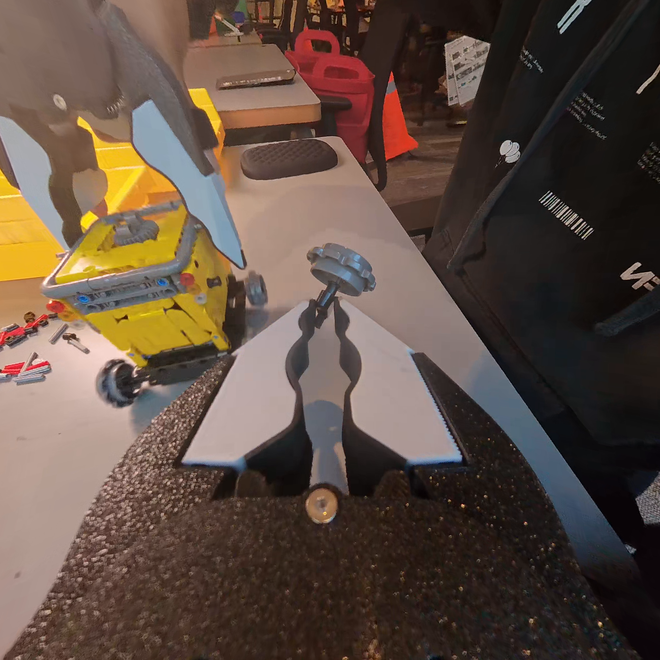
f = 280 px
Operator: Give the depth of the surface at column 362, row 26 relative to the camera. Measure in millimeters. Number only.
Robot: 3768
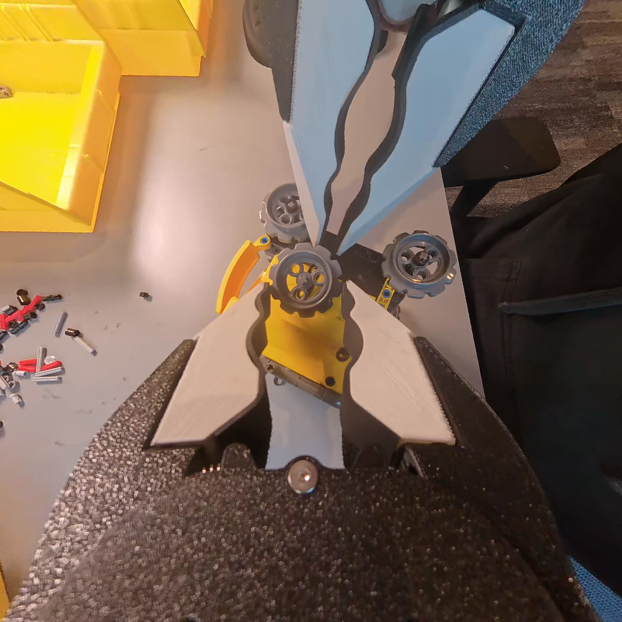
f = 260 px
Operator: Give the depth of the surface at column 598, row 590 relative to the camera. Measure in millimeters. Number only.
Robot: 275
